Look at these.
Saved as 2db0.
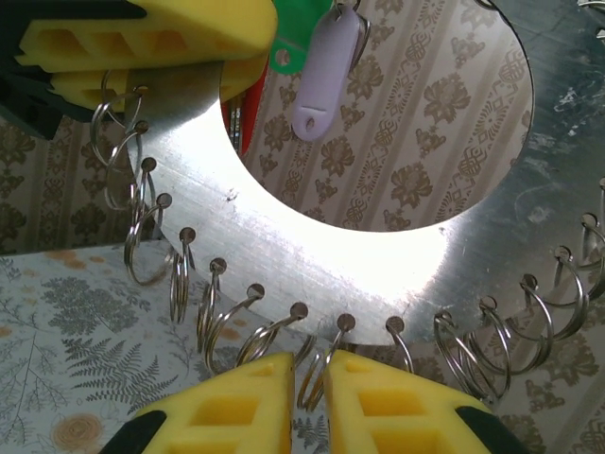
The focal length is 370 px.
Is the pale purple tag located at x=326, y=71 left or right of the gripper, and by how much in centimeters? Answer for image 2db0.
right 0.7
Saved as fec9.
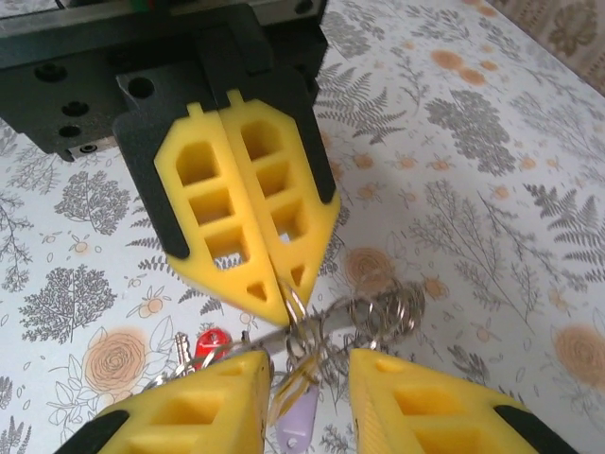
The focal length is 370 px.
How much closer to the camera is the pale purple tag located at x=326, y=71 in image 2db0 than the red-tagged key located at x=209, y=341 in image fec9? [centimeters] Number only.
12.7
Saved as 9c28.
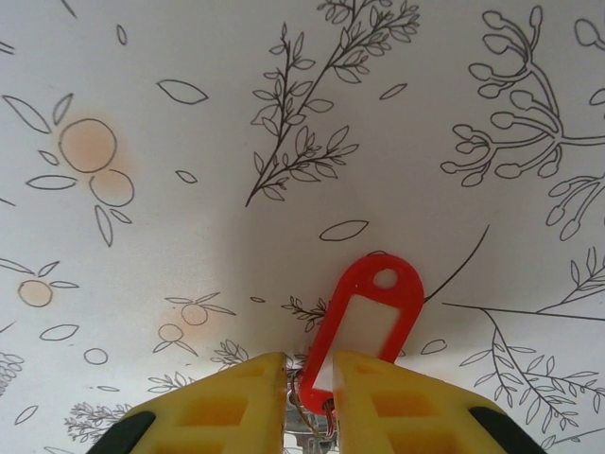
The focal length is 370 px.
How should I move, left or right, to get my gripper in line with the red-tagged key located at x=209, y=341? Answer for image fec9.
left
